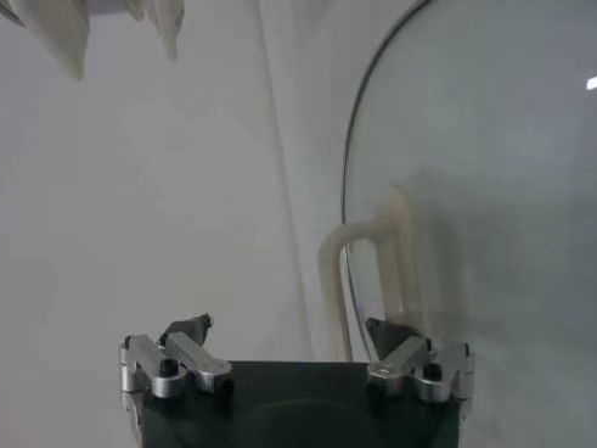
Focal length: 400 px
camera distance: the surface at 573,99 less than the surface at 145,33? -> Yes.
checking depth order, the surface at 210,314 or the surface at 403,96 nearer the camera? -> The surface at 403,96.
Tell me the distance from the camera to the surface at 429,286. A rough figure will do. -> About 27 cm.
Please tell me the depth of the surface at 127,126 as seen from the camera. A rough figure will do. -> About 52 cm.
